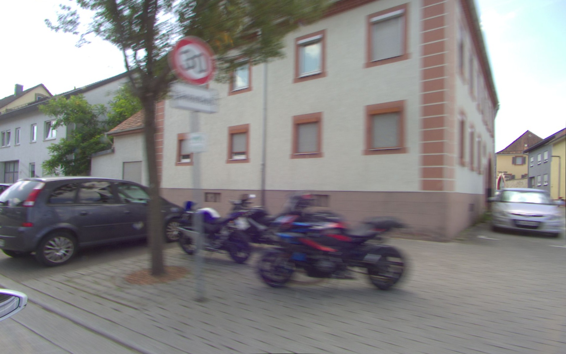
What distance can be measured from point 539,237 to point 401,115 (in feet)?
19.2

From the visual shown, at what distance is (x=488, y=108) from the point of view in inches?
645

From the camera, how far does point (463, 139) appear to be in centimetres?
948

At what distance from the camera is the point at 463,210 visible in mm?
9277

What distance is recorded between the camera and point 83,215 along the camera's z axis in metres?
5.71

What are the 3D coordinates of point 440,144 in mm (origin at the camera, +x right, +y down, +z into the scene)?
(4164, -961, 7653)

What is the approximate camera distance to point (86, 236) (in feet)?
18.8

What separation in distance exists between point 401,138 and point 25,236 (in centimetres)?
864

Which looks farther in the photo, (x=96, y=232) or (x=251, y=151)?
(x=251, y=151)

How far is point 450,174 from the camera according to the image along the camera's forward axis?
24.8 ft

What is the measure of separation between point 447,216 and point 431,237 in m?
0.68

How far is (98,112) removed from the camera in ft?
70.0

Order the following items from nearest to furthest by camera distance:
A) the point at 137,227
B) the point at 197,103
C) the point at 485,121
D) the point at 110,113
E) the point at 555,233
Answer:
the point at 197,103 < the point at 137,227 < the point at 555,233 < the point at 485,121 < the point at 110,113

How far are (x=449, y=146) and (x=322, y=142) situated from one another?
364cm

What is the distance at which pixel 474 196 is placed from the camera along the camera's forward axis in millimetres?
11112

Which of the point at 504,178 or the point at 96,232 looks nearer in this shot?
the point at 96,232

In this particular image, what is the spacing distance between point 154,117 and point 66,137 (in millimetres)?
19782

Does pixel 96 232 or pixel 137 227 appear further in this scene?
pixel 137 227

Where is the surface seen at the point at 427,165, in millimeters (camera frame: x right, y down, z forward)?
(3882, -449, 7817)

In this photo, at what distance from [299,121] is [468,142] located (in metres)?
5.89

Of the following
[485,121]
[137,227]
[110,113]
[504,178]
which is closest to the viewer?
[137,227]

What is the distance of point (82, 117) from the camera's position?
17.8 meters

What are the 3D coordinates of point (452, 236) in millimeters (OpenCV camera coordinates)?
(4586, 1405, 7836)
